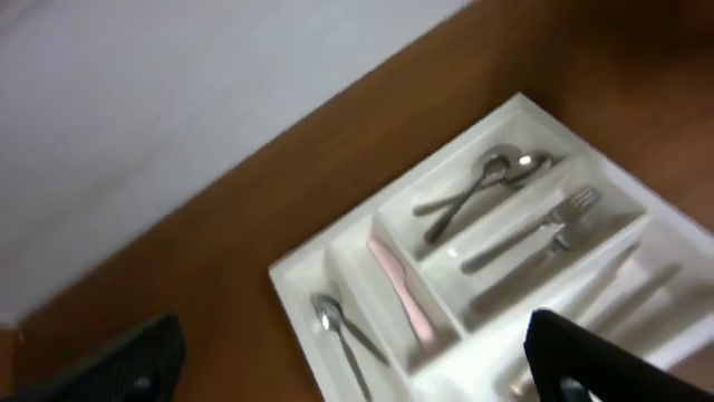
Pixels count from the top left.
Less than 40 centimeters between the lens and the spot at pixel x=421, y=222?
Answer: No
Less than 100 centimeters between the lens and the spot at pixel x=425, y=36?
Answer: Yes
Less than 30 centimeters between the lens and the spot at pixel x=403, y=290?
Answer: No
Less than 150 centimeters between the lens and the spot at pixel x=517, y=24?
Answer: Yes
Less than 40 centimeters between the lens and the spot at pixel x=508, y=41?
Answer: No
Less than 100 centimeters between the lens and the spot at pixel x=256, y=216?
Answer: Yes
